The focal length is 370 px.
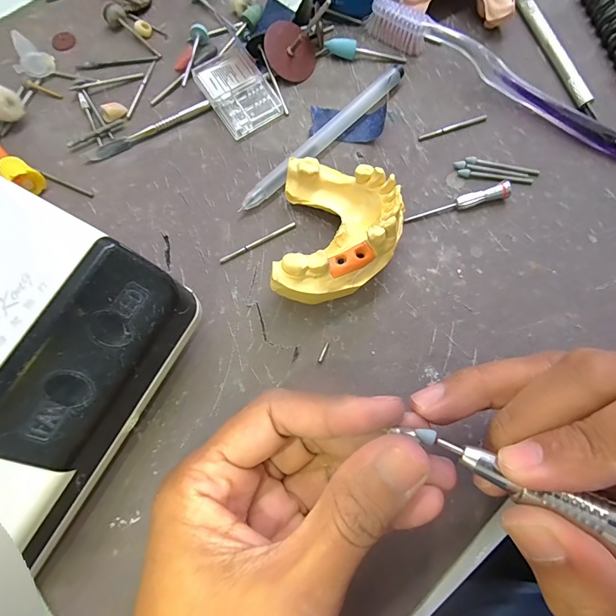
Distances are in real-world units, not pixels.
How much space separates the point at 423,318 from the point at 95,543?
0.18 m

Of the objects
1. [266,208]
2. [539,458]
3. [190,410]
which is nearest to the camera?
[539,458]

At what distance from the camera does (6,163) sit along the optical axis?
192 mm

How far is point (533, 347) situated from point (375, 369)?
8.0 centimetres

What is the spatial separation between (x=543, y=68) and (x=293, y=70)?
15.7cm

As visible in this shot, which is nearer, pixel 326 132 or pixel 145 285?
pixel 145 285

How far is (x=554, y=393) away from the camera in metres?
0.11

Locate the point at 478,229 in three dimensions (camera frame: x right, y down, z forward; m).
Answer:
(0.092, -0.042, 0.202)

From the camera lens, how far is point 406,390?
179 mm

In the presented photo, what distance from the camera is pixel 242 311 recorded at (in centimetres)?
18.6

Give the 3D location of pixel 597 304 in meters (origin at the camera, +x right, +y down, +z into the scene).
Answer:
(0.149, -0.002, 0.192)

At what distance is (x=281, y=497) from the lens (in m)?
0.14

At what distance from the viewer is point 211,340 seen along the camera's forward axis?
0.597ft

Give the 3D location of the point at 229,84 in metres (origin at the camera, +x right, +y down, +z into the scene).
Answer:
(-0.045, -0.128, 0.213)

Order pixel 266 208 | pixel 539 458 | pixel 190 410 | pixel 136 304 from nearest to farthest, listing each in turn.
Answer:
pixel 539 458 → pixel 136 304 → pixel 190 410 → pixel 266 208

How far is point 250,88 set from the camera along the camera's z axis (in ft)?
0.69

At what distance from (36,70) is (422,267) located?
9.68 inches

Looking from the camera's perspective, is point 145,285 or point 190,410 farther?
point 190,410

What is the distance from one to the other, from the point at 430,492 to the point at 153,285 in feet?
0.37

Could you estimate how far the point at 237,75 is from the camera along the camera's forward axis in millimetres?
215

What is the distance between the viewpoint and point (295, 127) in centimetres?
21.6

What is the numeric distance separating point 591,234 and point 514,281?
0.178 feet

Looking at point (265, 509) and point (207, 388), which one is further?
point (207, 388)
